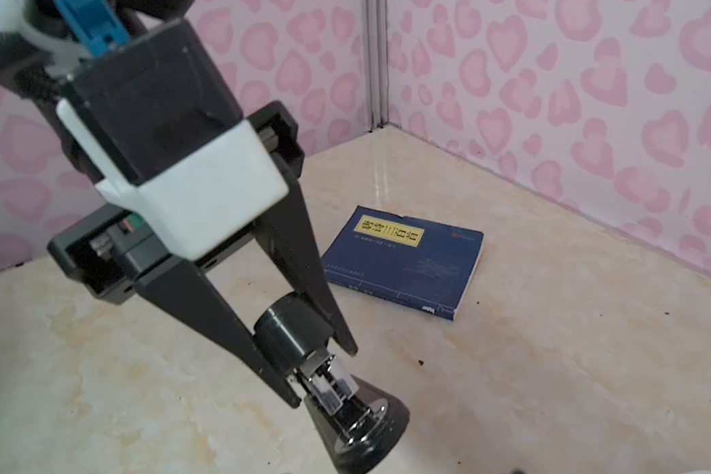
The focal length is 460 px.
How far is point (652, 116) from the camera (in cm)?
57.3
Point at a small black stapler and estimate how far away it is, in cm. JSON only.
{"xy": [364, 435], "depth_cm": 17.8}
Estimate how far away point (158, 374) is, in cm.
45.5
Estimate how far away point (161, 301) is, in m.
0.167
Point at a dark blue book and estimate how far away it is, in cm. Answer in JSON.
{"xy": [403, 269], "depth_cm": 55.6}
